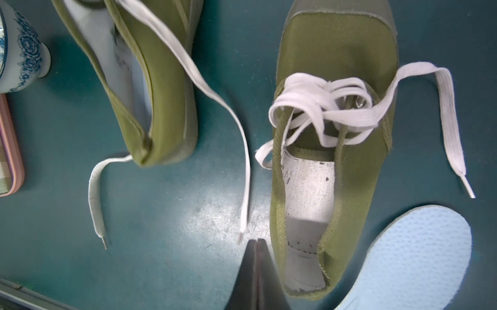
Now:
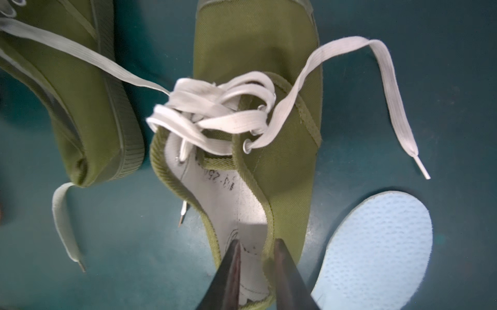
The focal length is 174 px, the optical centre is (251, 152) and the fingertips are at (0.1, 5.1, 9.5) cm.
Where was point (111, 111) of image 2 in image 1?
[184, 103]
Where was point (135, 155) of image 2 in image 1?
[189, 146]
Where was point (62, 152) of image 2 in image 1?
[123, 130]
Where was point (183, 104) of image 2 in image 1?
[310, 94]
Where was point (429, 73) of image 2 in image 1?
[484, 104]
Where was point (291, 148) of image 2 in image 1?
[366, 150]
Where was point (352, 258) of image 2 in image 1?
[390, 265]
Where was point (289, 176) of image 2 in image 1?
[360, 176]
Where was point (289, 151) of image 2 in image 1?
[364, 153]
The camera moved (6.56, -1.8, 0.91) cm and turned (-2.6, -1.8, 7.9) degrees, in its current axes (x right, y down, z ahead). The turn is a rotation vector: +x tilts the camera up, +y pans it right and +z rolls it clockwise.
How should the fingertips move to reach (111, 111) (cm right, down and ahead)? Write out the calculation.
In image 1: (184, 103)
Lens distortion: small
With the camera's turn undone = (184, 103) rotated by (2.6, 1.8, -7.9) degrees = (183, 104)
Parallax in x = 183 - 111 = 72 px
Pixels from centre = 183 - 251 = -68 px
Depth = (focal length * move right - pixels from centre * move ahead) / parallax = (174 * 6.56 - (-68) * 0.91) / 72 = (1141.44 - (-61.88)) / 72 = 1203.32 / 72 = 16.7 cm
Right of the camera ≈ -13.4 cm
Down from the camera ≈ -3.7 cm
Offset = (right, down, depth) - fingertips = (-13.4, -3.7, 16.7) - (0.1, 5.1, 9.5) = (-13.5, -8.8, 7.2) cm
If I closed now, would that point be between the fingertips? no
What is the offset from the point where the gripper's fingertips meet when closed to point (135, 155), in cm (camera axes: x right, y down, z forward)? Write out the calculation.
In image 1: (189, 146)
Lens distortion: small
With the camera's turn undone = (189, 146) rotated by (2.6, 1.8, -7.9) degrees = (194, 146)
Parallax in x = 194 - 135 = 59 px
Pixels from centre = 194 - 251 = -57 px
Depth = (focal length * move right - pixels from centre * move ahead) / parallax = (174 * 6.56 - (-57) * 0.91) / 59 = (1141.44 - (-51.87)) / 59 = 1193.31 / 59 = 20.2 cm
Right of the camera = (x - centre x) * depth / focal length = (135 - 251) * 20.2 / 174 = -13.5 cm
Down from the camera = (y - centre y) * depth / focal length = (155 - 152) * 20.2 / 174 = 0.3 cm
Offset = (right, down, depth) - fingertips = (-13.5, 0.3, 20.2) - (0.1, 5.1, 9.5) = (-13.6, -4.8, 10.7) cm
If I closed now, would that point be between the fingertips? no
